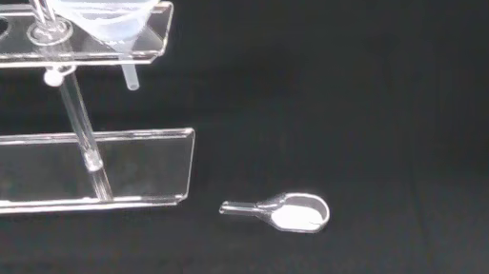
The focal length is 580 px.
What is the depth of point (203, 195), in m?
0.589
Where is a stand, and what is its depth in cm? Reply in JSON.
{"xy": [86, 164], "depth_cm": 61.2}
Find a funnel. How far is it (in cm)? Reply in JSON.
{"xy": [108, 0], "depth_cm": 50.7}
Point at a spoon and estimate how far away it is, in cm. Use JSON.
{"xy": [281, 211], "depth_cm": 57.0}
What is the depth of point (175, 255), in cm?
53.8
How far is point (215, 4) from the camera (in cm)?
85.5
